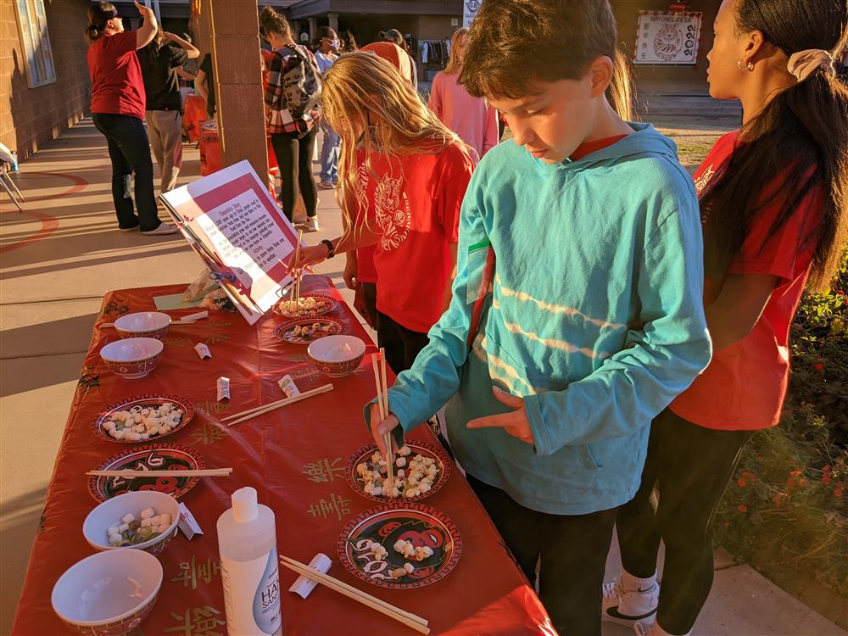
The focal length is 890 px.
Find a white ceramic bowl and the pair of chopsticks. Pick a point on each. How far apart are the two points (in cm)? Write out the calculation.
White ceramic bowl: pixel (134, 509), depth ≈ 137.5 cm
Pair of chopsticks: pixel (164, 473), depth ≈ 148.1 cm
Offset in the image plane ≈ 3.9 cm
Depth offset = 148.1 - 137.5 = 10.6 cm
Straight-line distance = √(offset in the image plane² + depth offset²) = √(3.9² + 10.6²) = 11.3 cm
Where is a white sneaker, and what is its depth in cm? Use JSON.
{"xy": [630, 605], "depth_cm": 190.4}
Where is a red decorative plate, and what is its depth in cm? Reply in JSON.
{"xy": [395, 530], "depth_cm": 137.5}
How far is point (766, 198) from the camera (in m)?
1.454
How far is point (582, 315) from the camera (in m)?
1.321
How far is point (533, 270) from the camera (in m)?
1.360
